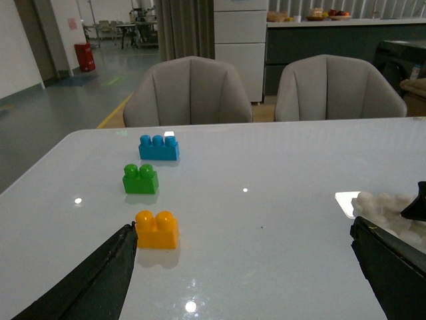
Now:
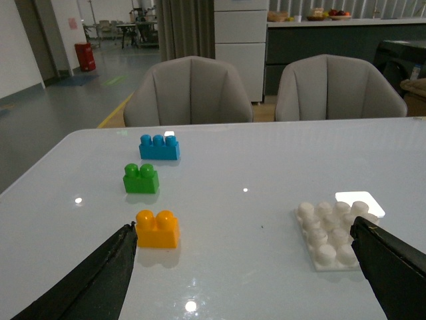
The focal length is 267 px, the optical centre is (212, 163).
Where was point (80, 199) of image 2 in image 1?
[80, 200]
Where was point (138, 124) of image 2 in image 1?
[137, 124]
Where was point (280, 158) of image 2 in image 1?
[280, 158]
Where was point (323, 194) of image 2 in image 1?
[323, 194]
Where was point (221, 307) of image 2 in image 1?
[221, 308]
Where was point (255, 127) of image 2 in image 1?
[255, 127]
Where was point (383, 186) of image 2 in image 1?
[383, 186]
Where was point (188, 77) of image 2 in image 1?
[187, 77]
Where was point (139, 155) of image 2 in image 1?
[138, 156]
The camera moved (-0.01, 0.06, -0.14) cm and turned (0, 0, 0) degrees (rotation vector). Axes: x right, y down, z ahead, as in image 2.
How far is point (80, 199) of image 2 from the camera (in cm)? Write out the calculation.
Same point in image 1: (80, 200)
Lens distortion: small
With the camera's turn undone = (80, 200) rotated by (0, 0, 0) degrees = (80, 200)
Shift in y = 200 − 199 = 1 px, too small to triangulate
Depth ≈ 54.9 cm
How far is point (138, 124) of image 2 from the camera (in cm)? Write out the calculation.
Same point in image 1: (137, 124)
Lens distortion: small
With the camera's turn undone = (137, 124) rotated by (0, 0, 0) degrees = (137, 124)
Shift in x = 137 − 138 = -1 px, too small to triangulate
Depth ≈ 100.4 cm
